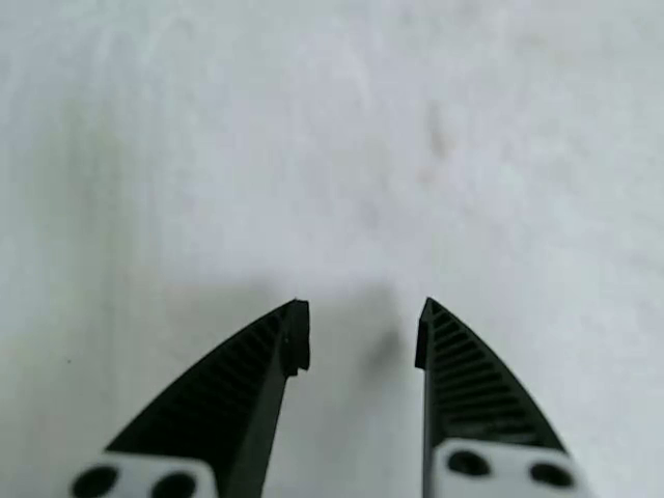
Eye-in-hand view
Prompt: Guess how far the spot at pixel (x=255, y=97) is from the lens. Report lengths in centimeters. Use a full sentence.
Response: In camera coordinates, the spot at pixel (x=255, y=97) has a depth of 14.8 centimeters.

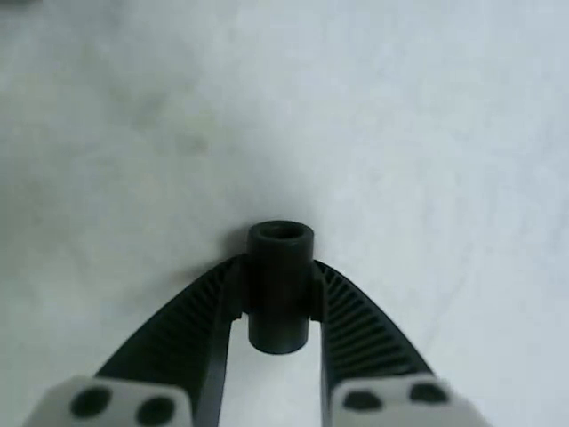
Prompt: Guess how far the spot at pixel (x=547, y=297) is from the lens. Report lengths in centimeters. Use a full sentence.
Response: In camera coordinates, the spot at pixel (x=547, y=297) has a depth of 13.9 centimeters.

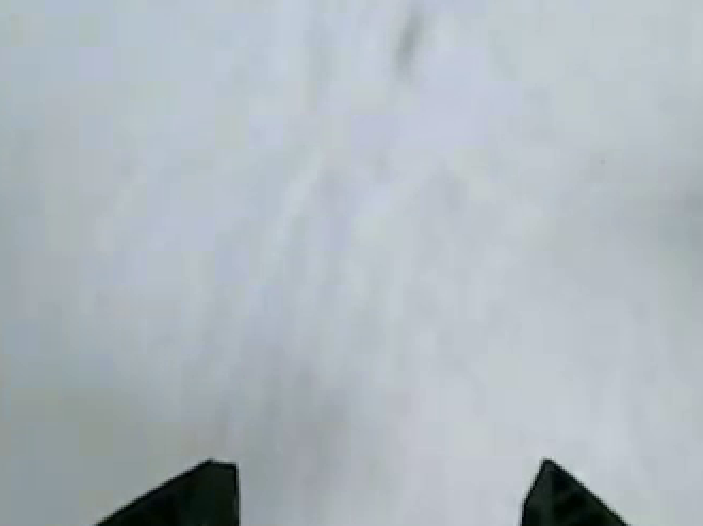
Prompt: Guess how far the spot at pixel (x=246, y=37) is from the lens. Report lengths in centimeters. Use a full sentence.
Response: In camera coordinates, the spot at pixel (x=246, y=37) has a depth of 21.7 centimeters.

